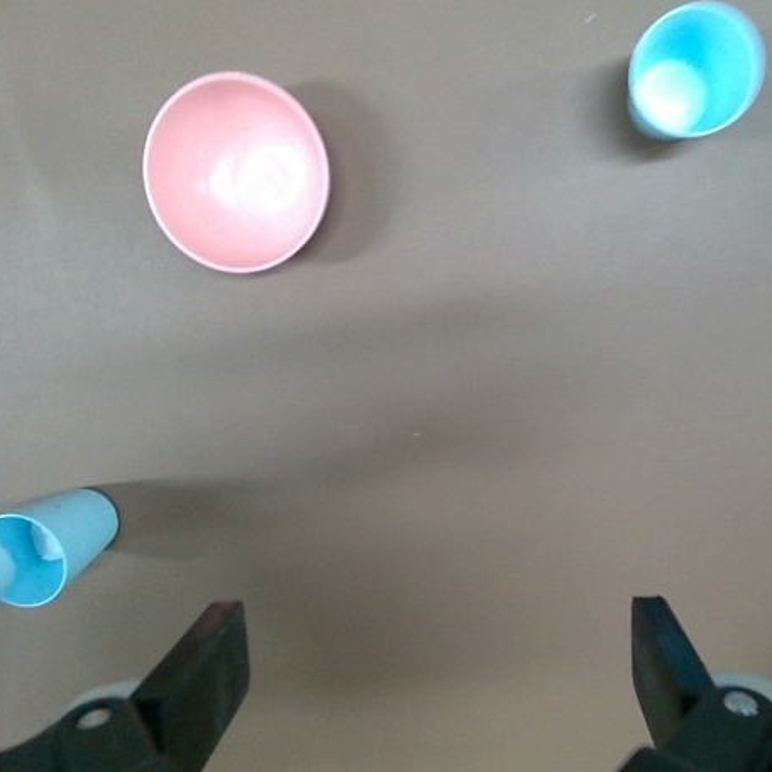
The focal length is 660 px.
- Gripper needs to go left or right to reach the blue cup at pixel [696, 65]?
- right
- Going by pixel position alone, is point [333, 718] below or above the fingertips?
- below
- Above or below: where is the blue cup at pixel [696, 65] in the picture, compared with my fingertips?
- above
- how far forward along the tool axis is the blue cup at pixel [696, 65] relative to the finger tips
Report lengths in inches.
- 12.6 in
